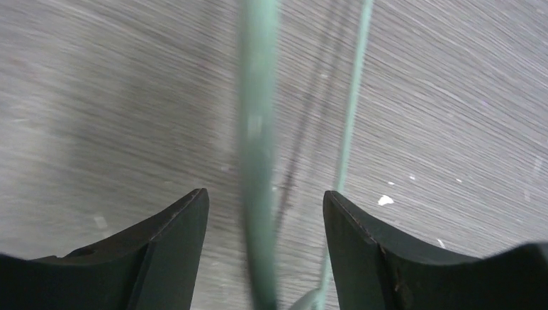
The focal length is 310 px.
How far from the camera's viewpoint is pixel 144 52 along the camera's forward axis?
16.5 centimetres

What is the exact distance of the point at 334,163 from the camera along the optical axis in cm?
20.4

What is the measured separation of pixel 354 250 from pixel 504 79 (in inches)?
9.27

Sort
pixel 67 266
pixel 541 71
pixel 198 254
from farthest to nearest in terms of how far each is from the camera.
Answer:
1. pixel 541 71
2. pixel 198 254
3. pixel 67 266

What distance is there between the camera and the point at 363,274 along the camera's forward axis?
84 mm

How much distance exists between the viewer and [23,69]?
0.149 meters

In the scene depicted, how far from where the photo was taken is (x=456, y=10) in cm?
22.4

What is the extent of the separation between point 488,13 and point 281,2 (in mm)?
166

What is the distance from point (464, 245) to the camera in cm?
24.4

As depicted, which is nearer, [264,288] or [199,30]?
[199,30]

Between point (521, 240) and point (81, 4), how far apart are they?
0.363m

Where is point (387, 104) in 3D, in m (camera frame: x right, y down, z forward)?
(0.078, -0.035, 0.213)

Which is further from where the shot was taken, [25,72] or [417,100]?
[417,100]

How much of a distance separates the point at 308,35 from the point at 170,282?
0.526 feet

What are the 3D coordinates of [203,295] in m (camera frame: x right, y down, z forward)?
(-0.043, 0.085, 0.183)

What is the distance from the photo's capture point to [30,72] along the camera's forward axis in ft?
0.490

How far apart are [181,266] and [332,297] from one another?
145mm

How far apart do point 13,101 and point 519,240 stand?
1.221 feet

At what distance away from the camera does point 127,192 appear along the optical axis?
0.167 m

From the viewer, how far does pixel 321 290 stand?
207mm

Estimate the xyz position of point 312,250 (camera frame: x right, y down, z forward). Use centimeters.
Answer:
(2.6, 6.4, 20.3)

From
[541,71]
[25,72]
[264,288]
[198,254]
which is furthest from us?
[541,71]

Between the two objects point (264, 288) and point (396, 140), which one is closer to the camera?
point (264, 288)
